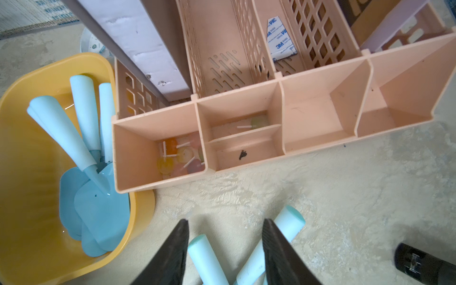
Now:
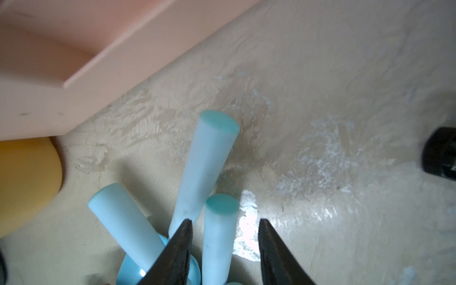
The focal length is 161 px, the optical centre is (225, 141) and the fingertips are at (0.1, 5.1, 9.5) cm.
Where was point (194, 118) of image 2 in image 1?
[264, 201]
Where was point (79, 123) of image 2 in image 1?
[183, 183]
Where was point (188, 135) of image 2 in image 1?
[257, 211]
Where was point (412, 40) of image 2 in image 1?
[384, 193]
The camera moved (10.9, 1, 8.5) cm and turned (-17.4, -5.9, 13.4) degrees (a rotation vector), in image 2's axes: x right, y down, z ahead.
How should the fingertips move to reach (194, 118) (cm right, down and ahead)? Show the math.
In image 1: (264, 201)
Lens distortion: small
Corrected for the turn = (264, 201) rotated by (17.4, 5.9, -13.4) degrees = (286, 139)
Parallax in x = 286 - 194 = 92 px
Pixels from centre = 286 - 225 = 61 px
Depth = (focal length * move right - pixels from centre * move ahead) / parallax = (161 * 10.9 - 61 * 8.5) / 92 = (1754.9 - 518.5) / 92 = 1236.4 / 92 = 13.4 cm
Right of the camera = (x - centre x) * depth / focal length = (194 - 225) * 13.4 / 161 = -2.6 cm
Down from the camera = (y - centre y) * depth / focal length = (118 - 141) * 13.4 / 161 = -1.9 cm
From the fingertips = (right, down, depth) - fingertips = (-2.6, -1.9, 13.4) - (0.1, 5.1, 9.5) = (-2.7, -7.0, 3.9) cm
Between the fingers? no
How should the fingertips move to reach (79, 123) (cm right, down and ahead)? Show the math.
In image 1: (183, 183)
Lens distortion: small
Corrected for the turn = (183, 183) rotated by (17.4, 5.9, -13.4) degrees = (206, 139)
Parallax in x = 206 - 79 = 127 px
Pixels from centre = 206 - 225 = -19 px
Depth = (focal length * move right - pixels from centre * move ahead) / parallax = (161 * 10.9 - (-19) * 8.5) / 127 = (1754.9 - (-161.5)) / 127 = 1916.4 / 127 = 15.1 cm
Right of the camera = (x - centre x) * depth / focal length = (79 - 225) * 15.1 / 161 = -13.7 cm
Down from the camera = (y - centre y) * depth / focal length = (123 - 141) * 15.1 / 161 = -1.7 cm
From the fingertips = (right, down, depth) - fingertips = (-13.7, -1.7, 15.1) - (0.1, 5.1, 9.5) = (-13.8, -6.8, 5.6) cm
Between the fingers? no
